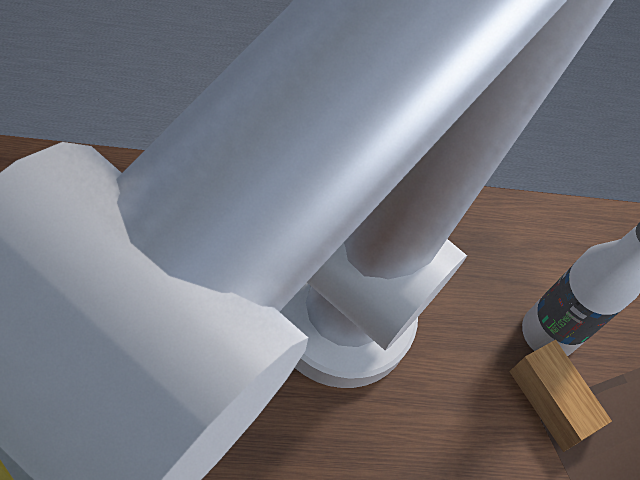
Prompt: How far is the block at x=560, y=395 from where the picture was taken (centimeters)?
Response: Approx. 95.0 cm.

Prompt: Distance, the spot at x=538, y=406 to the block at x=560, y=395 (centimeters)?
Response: Approx. 3.3 cm.

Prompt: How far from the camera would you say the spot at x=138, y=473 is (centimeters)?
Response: Approx. 32.9 cm.

